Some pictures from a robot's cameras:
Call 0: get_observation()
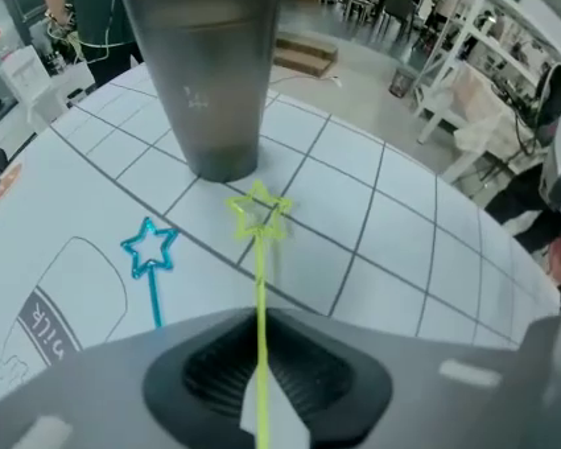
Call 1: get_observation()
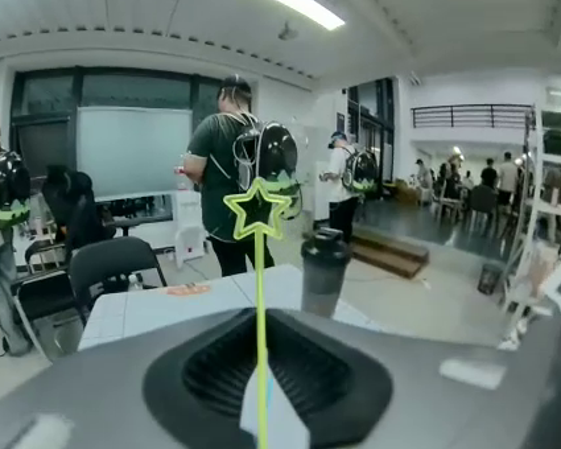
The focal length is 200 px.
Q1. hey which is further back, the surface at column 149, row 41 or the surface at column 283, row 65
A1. the surface at column 283, row 65

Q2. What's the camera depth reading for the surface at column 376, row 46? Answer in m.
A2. 1.964 m

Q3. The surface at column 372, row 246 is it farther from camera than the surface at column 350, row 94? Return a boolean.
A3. false

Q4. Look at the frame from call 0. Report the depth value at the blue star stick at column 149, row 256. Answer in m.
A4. 0.122 m

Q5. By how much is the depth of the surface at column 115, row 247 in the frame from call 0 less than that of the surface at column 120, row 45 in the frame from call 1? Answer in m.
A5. 1.179 m

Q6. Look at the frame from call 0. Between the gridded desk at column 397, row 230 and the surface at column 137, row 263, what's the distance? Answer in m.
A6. 0.203 m

